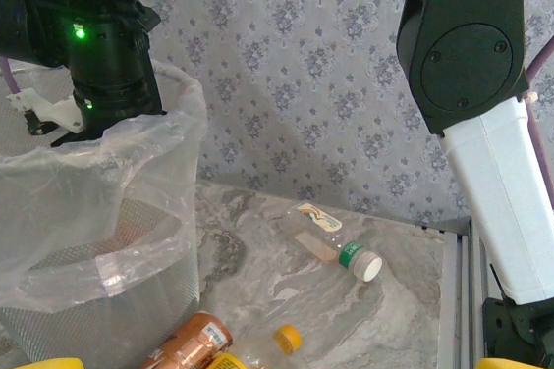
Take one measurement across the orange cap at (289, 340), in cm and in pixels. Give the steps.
True size ≈ 3.1 cm
Edge pixels: (280, 327), (297, 350)
Size in the image = √((297 - 280)² + (350 - 327)²) = 29 px
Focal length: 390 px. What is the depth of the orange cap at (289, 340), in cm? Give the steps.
Depth = focal length × true size / size in the image = 390 × 3.1 / 29 = 41.7 cm
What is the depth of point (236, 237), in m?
0.631
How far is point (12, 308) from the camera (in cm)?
30.2
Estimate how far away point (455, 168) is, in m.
0.285
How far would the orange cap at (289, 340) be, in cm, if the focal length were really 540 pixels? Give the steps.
Depth = focal length × true size / size in the image = 540 × 3.1 / 29 = 57.7 cm
